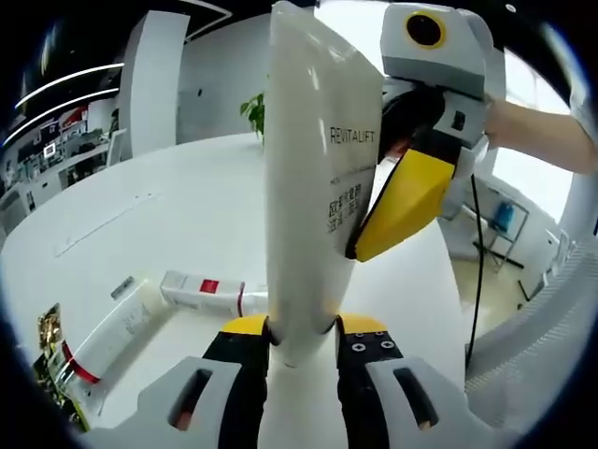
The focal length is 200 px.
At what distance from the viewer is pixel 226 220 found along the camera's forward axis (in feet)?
0.987

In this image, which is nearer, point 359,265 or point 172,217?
point 359,265

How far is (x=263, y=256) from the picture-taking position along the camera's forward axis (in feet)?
0.788

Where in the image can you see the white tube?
(313, 187)

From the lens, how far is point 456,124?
7.2 centimetres

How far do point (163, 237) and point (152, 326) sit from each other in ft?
0.497

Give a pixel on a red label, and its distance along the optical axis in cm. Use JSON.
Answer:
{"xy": [211, 285], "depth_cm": 15.5}

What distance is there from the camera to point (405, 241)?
0.308m

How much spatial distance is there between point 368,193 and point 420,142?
3.7cm

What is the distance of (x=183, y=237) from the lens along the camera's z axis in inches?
9.76

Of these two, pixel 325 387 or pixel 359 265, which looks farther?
pixel 359 265

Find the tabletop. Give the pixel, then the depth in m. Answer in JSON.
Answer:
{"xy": [177, 224], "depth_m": 0.271}

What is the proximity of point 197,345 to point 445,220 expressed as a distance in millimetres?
1719

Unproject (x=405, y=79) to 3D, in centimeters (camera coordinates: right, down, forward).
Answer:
(7.7, -10.7, 10.3)

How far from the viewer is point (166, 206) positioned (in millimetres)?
314

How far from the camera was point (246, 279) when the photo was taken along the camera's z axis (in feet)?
0.673

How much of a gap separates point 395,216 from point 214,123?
3.207m

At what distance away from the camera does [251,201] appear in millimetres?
365

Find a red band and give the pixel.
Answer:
[80,369]

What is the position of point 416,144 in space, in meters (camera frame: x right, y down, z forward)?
(0.051, -0.036, 0.073)

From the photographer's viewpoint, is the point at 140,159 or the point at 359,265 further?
the point at 140,159
